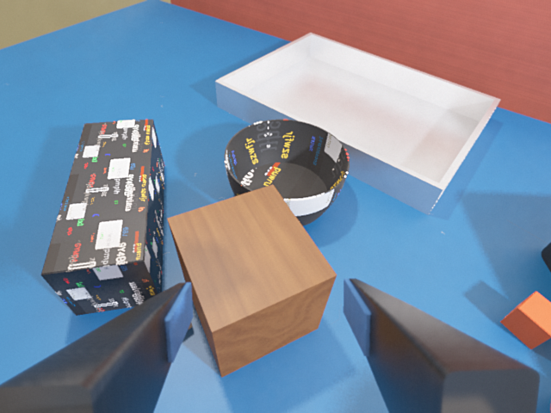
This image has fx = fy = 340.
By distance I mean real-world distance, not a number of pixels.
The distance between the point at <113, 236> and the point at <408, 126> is 37.5 centimeters.
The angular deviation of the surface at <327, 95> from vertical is 90°.
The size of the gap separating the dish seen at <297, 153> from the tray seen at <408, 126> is 1.5 centimeters.
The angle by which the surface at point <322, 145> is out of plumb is 8°.
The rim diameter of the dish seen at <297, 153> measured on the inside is 11.3 centimeters.
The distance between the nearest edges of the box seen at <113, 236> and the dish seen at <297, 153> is 6.2 centimeters.
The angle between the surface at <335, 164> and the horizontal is 79°.
